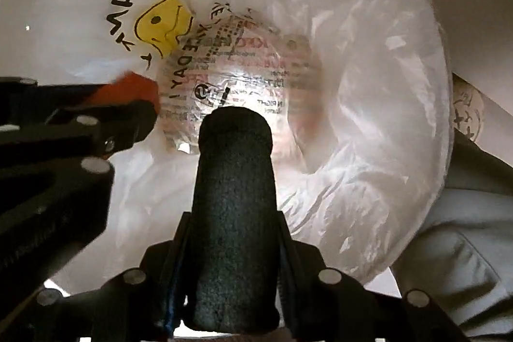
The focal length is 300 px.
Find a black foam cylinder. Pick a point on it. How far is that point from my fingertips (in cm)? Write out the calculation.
Where the fingertips would meet: pixel (238, 230), depth: about 12.9 cm
Black foam cylinder: pixel (233, 225), depth: about 9.2 cm
Forward = object depth - fingertip depth = 9.2 - 12.9 = -3.7 cm
Right of the fingertips: about -0.2 cm
Down from the fingertips: about -1.2 cm
Distance = sqrt(forward^2 + right^2 + down^2) = sqrt((-3.7)^2 + (-0.2)^2 + (-1.2)^2) = 3.9 cm
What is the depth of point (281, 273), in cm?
8.5
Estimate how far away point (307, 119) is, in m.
0.336
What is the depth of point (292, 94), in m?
0.350
